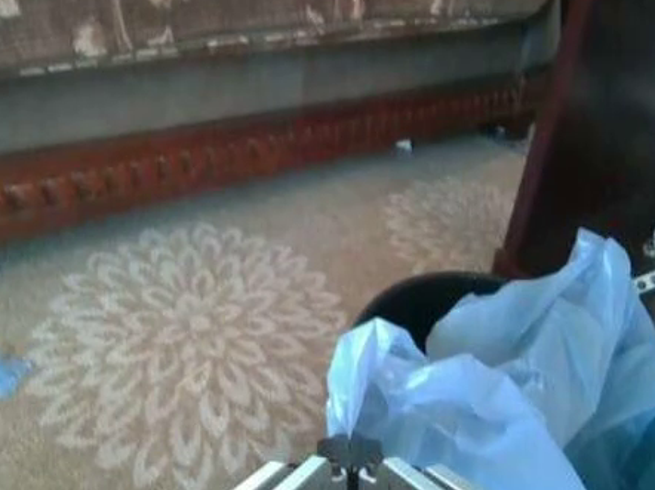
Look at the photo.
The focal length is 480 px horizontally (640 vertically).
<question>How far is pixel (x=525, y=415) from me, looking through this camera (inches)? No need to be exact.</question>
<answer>Roughly 8 in from the viewpoint.</answer>
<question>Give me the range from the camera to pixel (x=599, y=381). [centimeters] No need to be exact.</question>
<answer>It's 28 cm away.</answer>
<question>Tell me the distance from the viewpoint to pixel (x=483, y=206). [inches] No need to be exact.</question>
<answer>Around 43 in.</answer>
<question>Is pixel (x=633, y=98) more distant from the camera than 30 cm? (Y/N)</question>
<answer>Y</answer>
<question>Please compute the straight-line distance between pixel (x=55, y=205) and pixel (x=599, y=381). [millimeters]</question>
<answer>Straight line: 673 mm.</answer>
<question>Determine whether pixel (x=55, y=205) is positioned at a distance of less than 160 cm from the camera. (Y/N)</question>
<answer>Y</answer>
